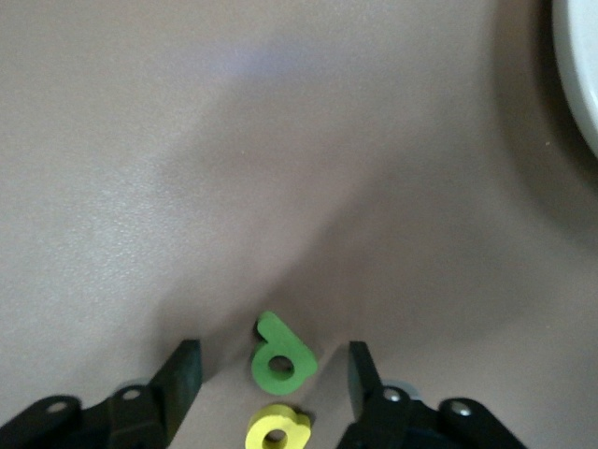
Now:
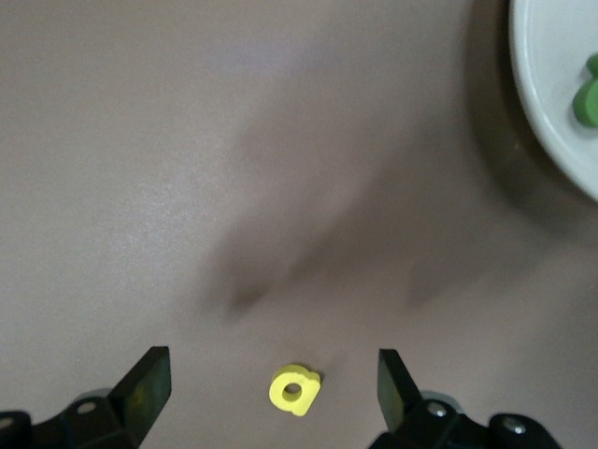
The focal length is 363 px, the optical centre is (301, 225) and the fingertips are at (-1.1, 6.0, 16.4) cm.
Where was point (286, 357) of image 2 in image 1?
[268, 397]
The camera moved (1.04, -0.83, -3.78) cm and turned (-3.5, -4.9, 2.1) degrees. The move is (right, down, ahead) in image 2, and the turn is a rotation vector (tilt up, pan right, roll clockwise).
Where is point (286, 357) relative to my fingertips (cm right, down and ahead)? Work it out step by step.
In image 1: (268, 397)
Lens distortion: small
Corrected for the turn = (268, 397) rotated by (3.5, 4.9, -2.1) degrees = (305, 371)
Disparity in x = 305 - 286 = 19 px
Pixels from centre = 305 - 301 = 4 px
Depth = (focal length × move right - pixels from centre × move ahead) / disparity = (363 × 1.04 - 4 × (-3.78)) / 19 = (377.52 - (-15.12)) / 19 = 392.64 / 19 = 20.7 cm
Right of the camera = (x - centre x) × depth / focal length = (286 - 301) × 20.7 / 363 = -0.9 cm
Down from the camera = (y - centre y) × depth / focal length = (357 - 225) × 20.7 / 363 = 7.5 cm
Offset = (right, down, depth) - fingertips = (-0.9, 7.5, 20.7) - (-1.1, 6.0, 16.4) = (0.2, 1.5, 4.3) cm
Is that point where the fingertips would close? no
